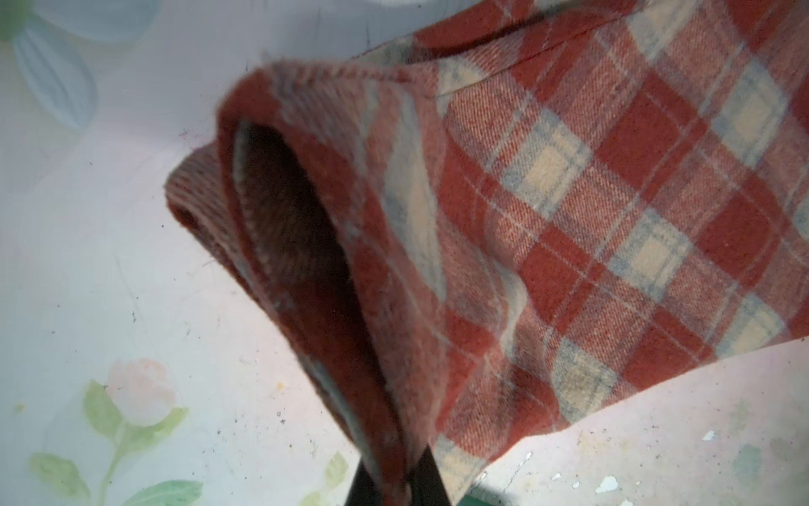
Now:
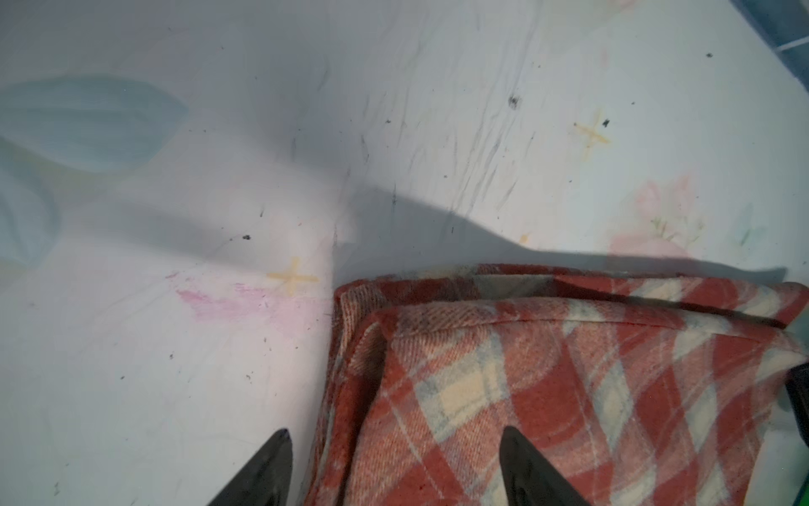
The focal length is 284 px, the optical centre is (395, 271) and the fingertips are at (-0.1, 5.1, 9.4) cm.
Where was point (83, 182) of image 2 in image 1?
[107, 50]
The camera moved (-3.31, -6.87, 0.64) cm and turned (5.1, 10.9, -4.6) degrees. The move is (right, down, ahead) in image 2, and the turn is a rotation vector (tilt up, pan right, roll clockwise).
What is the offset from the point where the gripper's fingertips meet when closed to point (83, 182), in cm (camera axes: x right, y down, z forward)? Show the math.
Match in image 1: (107, 50)
Lens distortion: small
Without the rotation = (107, 50) rotated by (-5.1, -10.9, 4.6) degrees = (24, 14)
Disparity in y = 14 - 182 = -168 px
Pixels from centre = 14 - 271 = -257 px
Depth = (focal length · move down - pixels from centre · move ahead) / disparity = (284 · (-6.87) - (-257) · 0.64) / (-168) = (-1951.08 - (-164.48)) / (-168) = -1786.6 / (-168) = 10.6 cm
Right of the camera ≈ -11.7 cm
Down from the camera ≈ -3.2 cm
Offset = (right, down, depth) - fingertips = (-11.7, -3.2, 10.6) - (-0.1, 5.1, 9.4) = (-11.6, -8.3, 1.2) cm
Between the fingers? no
